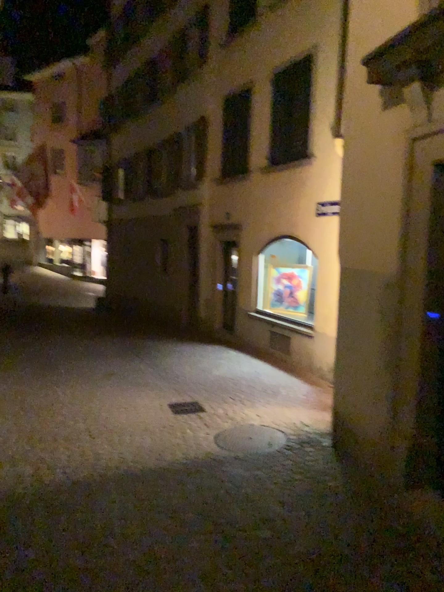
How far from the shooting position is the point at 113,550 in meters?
2.83

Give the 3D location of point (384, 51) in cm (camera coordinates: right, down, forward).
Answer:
(112, -164, 338)

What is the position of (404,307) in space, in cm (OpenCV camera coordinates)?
(132, 13, 352)

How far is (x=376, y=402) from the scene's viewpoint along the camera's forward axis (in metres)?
3.85

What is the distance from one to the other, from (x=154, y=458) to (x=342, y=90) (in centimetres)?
369

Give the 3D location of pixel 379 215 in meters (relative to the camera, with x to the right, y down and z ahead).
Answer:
(1.24, -0.58, 3.84)

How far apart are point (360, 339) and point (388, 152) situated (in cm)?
151

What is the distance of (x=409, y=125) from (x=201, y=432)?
3.30 metres

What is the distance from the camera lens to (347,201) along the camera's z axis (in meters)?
4.35

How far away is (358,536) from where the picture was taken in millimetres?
3033

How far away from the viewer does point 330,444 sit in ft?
14.9

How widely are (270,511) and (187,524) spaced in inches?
23.2

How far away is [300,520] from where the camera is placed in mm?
3225

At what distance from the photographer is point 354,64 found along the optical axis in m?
4.27

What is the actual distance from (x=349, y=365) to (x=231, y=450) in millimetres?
1300

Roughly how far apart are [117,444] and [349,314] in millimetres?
2397

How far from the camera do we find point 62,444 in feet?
14.5

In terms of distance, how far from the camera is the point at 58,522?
10.3ft
